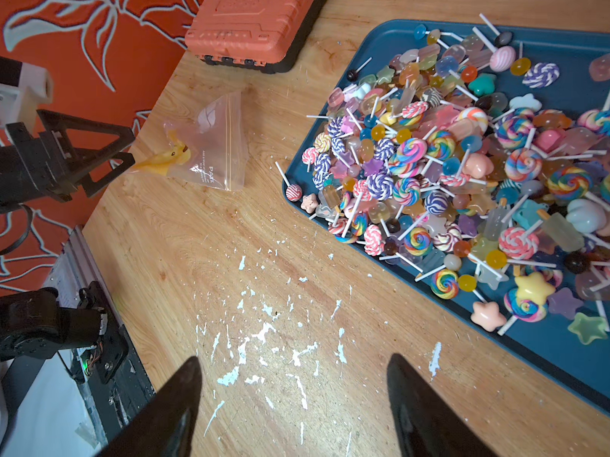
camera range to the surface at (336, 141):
31.1 cm.
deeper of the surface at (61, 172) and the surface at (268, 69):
The surface at (268, 69).
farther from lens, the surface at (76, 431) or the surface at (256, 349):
The surface at (76, 431).
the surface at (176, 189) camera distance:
48.8 cm.
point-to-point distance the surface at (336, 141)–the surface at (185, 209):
30.5 cm.
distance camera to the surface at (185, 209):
46.1 cm.
